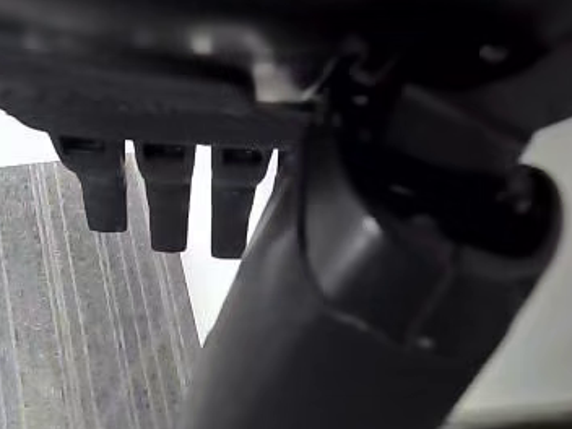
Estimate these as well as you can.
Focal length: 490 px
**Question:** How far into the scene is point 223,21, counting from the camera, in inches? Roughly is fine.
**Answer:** 2in

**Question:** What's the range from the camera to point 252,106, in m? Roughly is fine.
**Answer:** 0.06m

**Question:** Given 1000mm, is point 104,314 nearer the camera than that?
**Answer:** Yep

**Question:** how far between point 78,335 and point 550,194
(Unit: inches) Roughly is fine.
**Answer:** 27in

